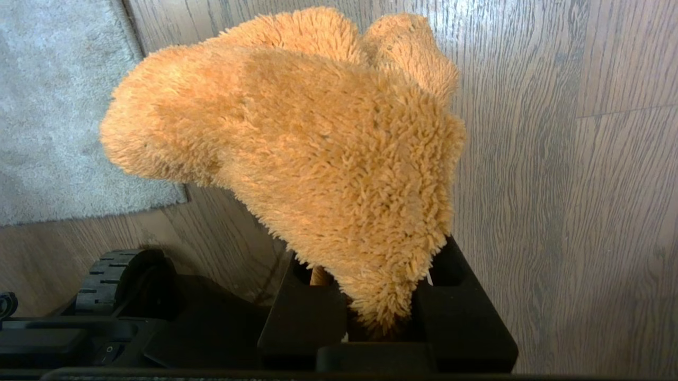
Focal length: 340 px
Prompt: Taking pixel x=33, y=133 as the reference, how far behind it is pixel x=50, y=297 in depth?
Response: About 12.3 cm.

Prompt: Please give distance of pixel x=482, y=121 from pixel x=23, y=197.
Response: About 65.6 cm.

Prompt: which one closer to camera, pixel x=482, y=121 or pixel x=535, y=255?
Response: Pixel x=482, y=121.

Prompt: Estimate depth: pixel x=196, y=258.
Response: About 53.8 cm.

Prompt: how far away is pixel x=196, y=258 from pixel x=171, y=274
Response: About 4.2 cm.

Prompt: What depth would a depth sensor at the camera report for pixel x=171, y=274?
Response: About 51.6 cm.

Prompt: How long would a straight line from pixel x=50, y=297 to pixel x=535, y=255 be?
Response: About 80.8 cm.

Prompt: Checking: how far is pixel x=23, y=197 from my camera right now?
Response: About 49.1 cm.

